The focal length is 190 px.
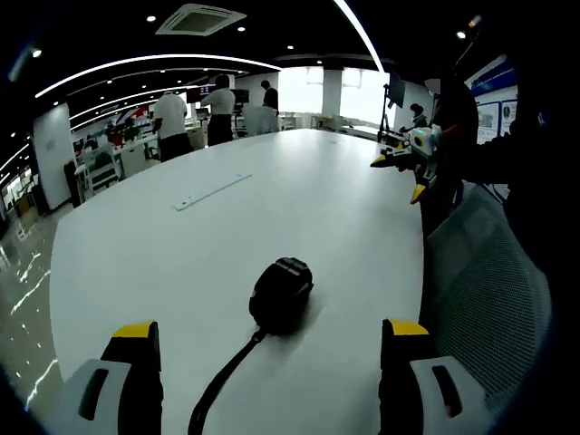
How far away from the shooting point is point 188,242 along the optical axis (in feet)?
1.179

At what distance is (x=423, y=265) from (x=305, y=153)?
772 millimetres

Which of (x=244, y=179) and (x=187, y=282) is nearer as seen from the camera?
(x=187, y=282)

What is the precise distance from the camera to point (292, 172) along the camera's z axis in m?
0.680

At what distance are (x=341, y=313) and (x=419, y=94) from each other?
6.012 metres

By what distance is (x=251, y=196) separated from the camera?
52.2cm

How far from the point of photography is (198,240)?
36.6cm

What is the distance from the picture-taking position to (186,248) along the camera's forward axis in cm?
34.5

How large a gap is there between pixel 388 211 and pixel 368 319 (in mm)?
349

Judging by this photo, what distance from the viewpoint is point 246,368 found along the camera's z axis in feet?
0.600

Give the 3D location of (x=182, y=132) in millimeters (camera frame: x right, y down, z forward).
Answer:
(-1399, -1393, 2244)

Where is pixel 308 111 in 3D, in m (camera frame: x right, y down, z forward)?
(0.886, -3.749, 5.240)

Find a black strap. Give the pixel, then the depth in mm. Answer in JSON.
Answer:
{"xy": [219, 379], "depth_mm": 165}

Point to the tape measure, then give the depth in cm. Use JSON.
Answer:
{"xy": [283, 291], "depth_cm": 19.1}

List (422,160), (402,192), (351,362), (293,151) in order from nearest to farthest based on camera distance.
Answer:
(351,362) → (422,160) → (402,192) → (293,151)

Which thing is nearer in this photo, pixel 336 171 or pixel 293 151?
pixel 336 171

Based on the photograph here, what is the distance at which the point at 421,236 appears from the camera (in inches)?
15.21

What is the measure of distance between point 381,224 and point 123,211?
0.749 m

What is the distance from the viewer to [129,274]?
0.279 metres
